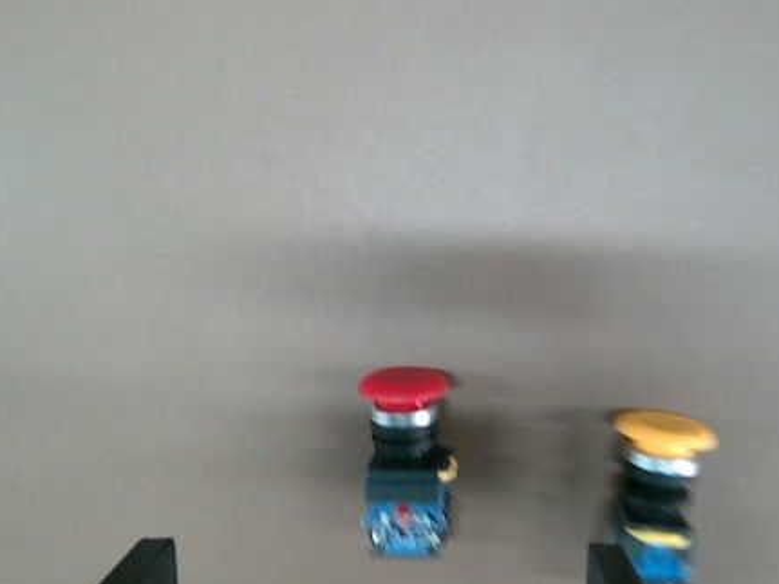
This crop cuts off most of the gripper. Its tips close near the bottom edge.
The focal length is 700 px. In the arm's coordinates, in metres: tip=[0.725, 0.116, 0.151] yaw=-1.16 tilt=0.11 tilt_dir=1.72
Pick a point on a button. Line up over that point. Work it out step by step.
Button: at (409, 487)
Spot straight below the gripper: (443, 414)
Offset right in the image ~ -0.014 m
Offset up in the image ~ -0.029 m
Image right, in the arm's axes = (cos(yaw), sin(yaw)) = (cos(-1.16), sin(-1.16)) = (0.399, -0.917)
Image up, in the arm's axes = (-sin(yaw), cos(yaw)) = (0.917, 0.399)
Move = offset right * image right + offset up * image up = -0.014 * (0.399, -0.917) + (-0.029) * (0.917, 0.399) = (-0.032, 0.001) m
New position = tip + move = (0.725, 0.116) + (-0.032, 0.001) = (0.693, 0.117) m
Distance to move = sqrt((-0.032)**2 + 0.001**2) = 0.032 m
Lined up before moving (within 0.02 m)? 0.032 >= 0.02, so no
